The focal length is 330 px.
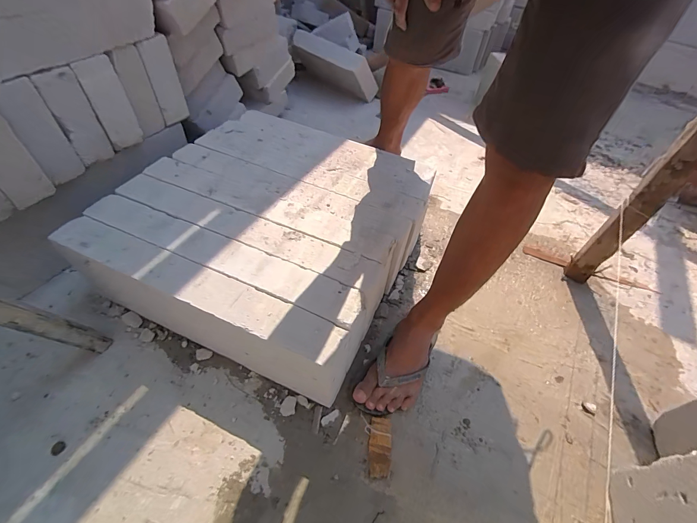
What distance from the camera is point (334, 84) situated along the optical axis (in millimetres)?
1412

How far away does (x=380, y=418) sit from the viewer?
62.9 cm

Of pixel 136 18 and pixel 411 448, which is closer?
pixel 411 448

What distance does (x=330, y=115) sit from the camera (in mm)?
1379

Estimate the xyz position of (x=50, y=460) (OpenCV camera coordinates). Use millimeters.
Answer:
(-487, 325, 548)

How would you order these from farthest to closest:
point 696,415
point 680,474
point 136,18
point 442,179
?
1. point 442,179
2. point 136,18
3. point 696,415
4. point 680,474

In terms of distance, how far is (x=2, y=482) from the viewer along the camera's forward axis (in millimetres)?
523

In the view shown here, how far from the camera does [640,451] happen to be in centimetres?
62.3

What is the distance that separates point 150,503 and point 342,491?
0.995ft

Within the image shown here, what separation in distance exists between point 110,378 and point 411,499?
1.955 ft

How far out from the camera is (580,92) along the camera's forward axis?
1.154ft

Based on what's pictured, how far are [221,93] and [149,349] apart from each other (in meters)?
0.765

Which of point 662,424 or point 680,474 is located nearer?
point 680,474

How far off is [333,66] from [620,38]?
1.292 meters

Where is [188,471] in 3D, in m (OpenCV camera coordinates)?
(-0.268, 0.350, 0.558)

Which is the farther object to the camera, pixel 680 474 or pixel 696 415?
pixel 696 415

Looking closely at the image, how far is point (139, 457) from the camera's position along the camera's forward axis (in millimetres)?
562

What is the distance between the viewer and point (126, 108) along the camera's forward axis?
0.756m

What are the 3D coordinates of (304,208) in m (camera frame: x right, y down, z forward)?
(-0.094, -0.113, 0.714)

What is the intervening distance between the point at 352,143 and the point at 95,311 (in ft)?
2.365

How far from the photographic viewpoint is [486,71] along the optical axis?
143.0cm

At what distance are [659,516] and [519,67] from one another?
25.91 inches

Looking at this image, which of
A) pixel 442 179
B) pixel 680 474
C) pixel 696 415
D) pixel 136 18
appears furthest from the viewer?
pixel 442 179
